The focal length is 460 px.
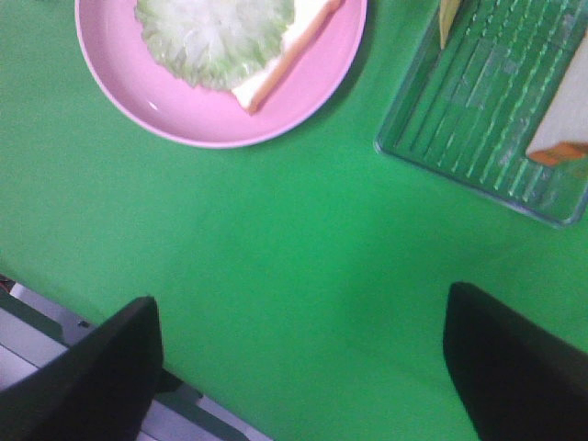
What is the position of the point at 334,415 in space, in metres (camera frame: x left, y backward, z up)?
(-0.030, -0.338, -0.156)

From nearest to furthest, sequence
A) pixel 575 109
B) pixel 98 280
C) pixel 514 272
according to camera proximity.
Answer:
1. pixel 575 109
2. pixel 514 272
3. pixel 98 280

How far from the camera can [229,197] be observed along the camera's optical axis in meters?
0.35

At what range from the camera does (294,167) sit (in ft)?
1.13

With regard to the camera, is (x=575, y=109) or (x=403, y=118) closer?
(x=575, y=109)

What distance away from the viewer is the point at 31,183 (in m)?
0.36

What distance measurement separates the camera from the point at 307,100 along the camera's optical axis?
329mm

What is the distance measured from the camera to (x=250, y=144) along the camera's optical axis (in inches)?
13.73

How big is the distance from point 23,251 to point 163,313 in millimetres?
123

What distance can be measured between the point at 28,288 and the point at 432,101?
34.2 cm

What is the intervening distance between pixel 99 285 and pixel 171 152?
0.385 feet

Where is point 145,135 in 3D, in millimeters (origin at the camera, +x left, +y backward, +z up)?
(115, -357, 53)

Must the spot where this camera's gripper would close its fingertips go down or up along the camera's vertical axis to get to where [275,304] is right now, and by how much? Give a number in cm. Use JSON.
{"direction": "down", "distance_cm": 4.5}

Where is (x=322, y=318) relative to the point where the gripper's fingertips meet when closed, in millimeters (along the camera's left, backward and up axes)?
(-21, -220, -54)

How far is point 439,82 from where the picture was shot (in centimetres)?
33.7

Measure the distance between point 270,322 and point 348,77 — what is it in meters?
0.19

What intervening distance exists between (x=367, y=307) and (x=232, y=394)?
0.12 meters

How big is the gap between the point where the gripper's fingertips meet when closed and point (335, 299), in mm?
225

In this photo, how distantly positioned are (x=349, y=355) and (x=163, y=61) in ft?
0.84

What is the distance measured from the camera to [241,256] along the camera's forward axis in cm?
34.8

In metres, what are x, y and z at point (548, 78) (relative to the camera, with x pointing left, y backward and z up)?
(-0.181, -0.329, 0.089)

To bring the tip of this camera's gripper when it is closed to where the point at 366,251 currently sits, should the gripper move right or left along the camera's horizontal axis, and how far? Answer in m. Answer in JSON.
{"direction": "right", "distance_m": 0.053}

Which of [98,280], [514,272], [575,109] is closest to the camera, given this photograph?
[575,109]

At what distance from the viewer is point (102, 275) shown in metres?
0.36

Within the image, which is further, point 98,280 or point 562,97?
point 98,280

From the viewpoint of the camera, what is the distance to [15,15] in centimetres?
37.0
